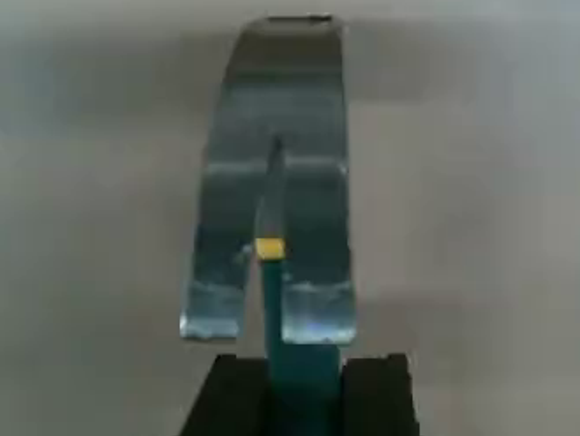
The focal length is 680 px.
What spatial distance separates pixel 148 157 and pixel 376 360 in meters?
0.103

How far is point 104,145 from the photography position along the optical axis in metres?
0.208

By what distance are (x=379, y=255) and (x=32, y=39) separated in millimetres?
120

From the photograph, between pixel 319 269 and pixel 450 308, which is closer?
pixel 319 269

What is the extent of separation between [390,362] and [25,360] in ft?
0.461

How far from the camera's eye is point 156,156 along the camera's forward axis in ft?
0.679

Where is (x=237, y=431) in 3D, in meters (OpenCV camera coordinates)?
(-0.008, 0.034, 0.114)

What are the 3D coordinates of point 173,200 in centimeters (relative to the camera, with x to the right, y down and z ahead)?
(-3.5, -0.6, 21.0)

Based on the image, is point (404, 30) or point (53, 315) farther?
point (53, 315)

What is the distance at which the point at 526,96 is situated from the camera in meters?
0.190

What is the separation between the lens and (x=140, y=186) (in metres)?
0.210

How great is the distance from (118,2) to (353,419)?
0.138 metres

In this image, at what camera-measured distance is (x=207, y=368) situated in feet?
0.730

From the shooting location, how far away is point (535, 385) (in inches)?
8.36

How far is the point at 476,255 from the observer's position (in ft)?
0.668

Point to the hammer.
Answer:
(279, 203)

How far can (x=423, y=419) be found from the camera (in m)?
0.219

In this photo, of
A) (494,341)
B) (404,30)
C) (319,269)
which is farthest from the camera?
(494,341)
